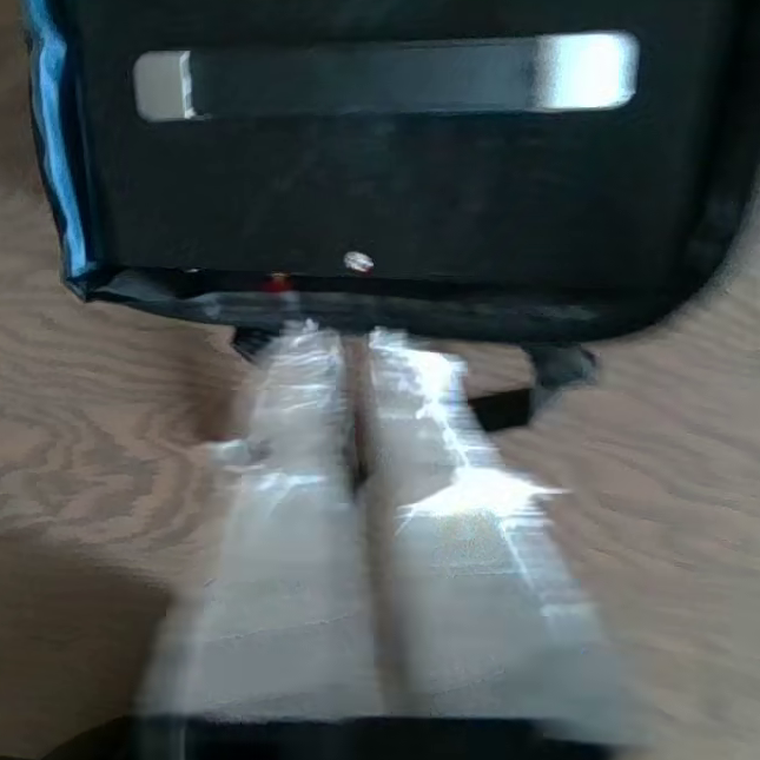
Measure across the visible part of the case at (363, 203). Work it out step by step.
Real span ~ 28.8 cm
Edge pixels: (50, 203), (753, 203)
Span in pixels = 753 - 50 = 703 px
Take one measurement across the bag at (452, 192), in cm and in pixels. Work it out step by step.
Real span ~ 28.9 cm
Edge pixels: (46, 192), (754, 192)
Span in pixels = 754 - 46 = 708 px
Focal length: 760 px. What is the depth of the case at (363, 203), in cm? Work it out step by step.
Depth = focal length * real span / span in pixels = 760 * 28.8 / 703 = 31.1 cm
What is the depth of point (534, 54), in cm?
27.8
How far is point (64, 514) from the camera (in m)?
0.640
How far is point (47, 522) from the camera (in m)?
0.650
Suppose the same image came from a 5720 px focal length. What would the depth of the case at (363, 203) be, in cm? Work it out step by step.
Depth = focal length * real span / span in pixels = 5720 * 28.8 / 703 = 234.3 cm
